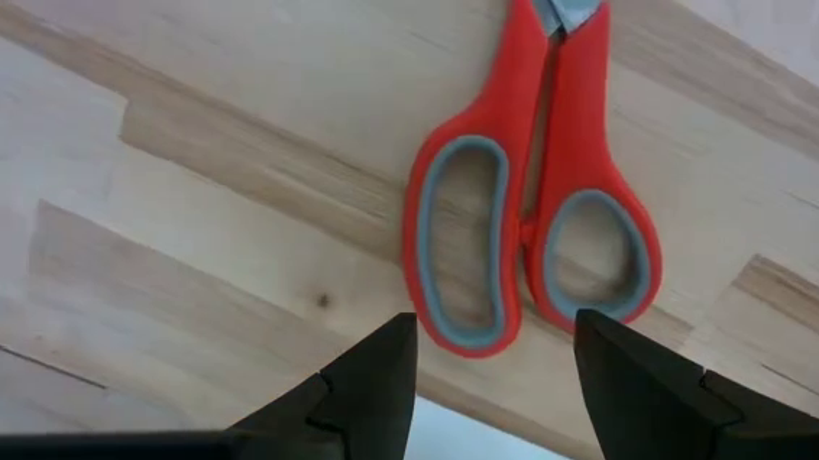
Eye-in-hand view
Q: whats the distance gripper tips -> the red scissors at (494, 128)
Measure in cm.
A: 5.5 cm.
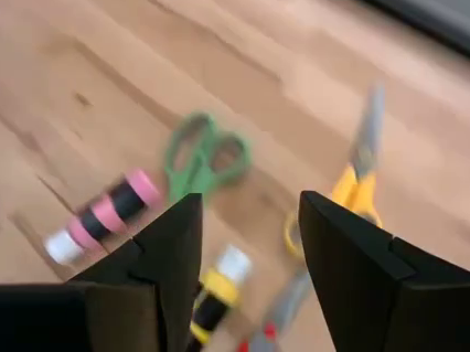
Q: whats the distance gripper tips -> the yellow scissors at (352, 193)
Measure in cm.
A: 21.9 cm.
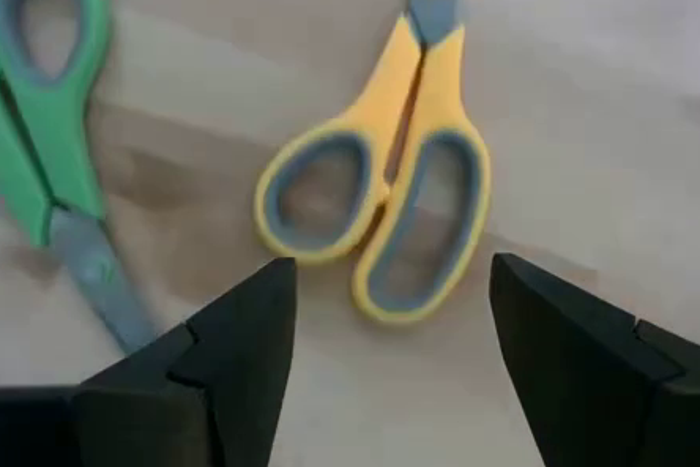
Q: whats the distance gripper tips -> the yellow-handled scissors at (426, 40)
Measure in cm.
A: 10.2 cm.
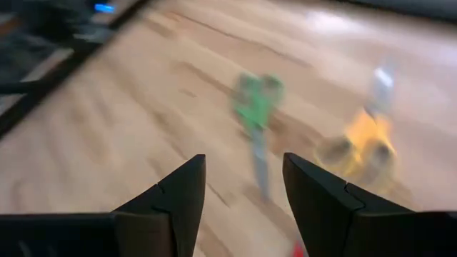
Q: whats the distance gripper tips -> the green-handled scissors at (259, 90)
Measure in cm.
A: 25.8 cm.
